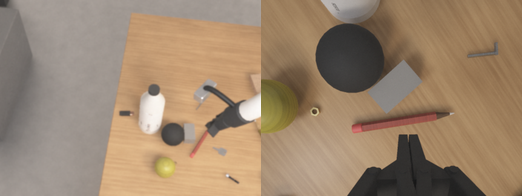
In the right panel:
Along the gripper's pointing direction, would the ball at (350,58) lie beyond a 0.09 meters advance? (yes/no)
no
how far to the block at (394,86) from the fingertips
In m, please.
0.084 meters
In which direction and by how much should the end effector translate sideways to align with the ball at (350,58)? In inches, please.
1.8 inches left
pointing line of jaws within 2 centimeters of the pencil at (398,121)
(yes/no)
no
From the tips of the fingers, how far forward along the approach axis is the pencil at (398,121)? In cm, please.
8.2 centimeters
